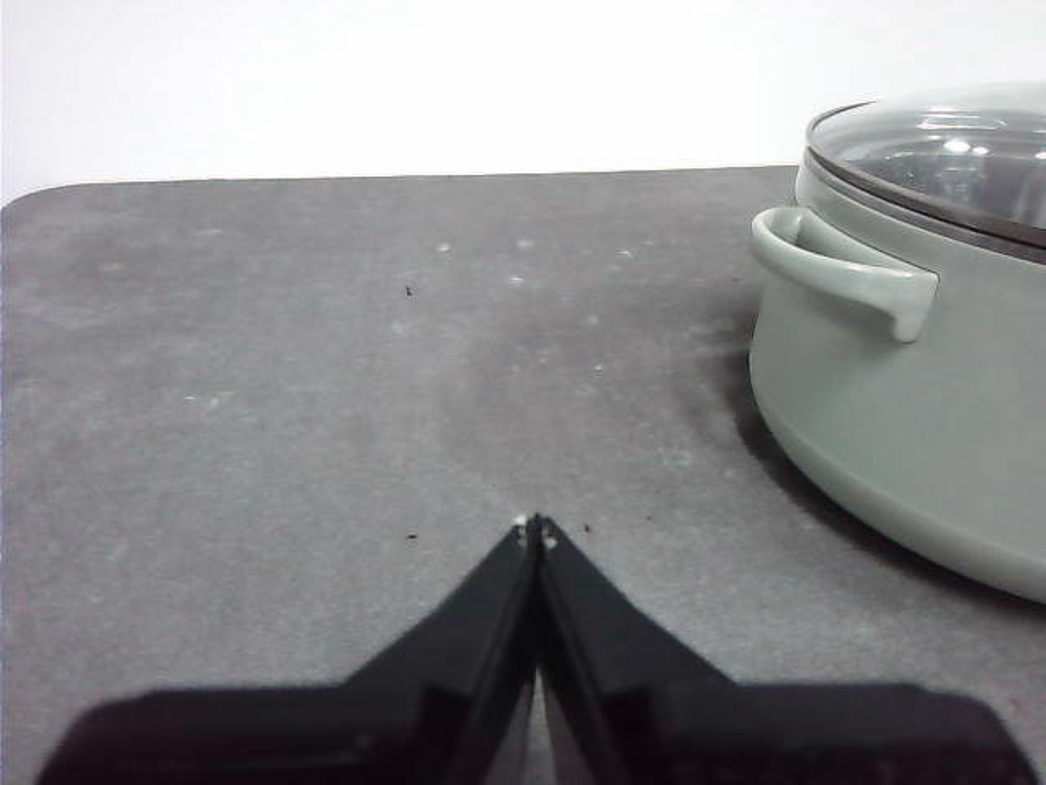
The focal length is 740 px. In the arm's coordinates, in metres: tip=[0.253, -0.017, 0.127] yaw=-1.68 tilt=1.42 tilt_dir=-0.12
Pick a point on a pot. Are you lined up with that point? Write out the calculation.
Pot: at (916, 394)
Where the gripper would land if it went straight down: below the image
Error right in the image ≈ 0.132 m
Error up in the image ≈ 0.119 m
Image right, in the arm's axes = (cos(yaw), sin(yaw)) = (cos(-1.68), sin(-1.68)) = (-0.109, -0.994)
Image up, in the arm's axes = (-sin(yaw), cos(yaw)) = (0.994, -0.109)
Move = error right * image right + error up * image up = 0.132 * (-0.109, -0.994) + 0.119 * (0.994, -0.109) = (0.104, -0.144) m
Goal = tip + move = (0.253, -0.017) + (0.104, -0.144) = (0.357, -0.161) m
Length of the move = sqrt(0.104^2 + (-0.144)^2) = 0.178 m
Lined up (within 0.02 m)? 0.178 >= 0.02, so no
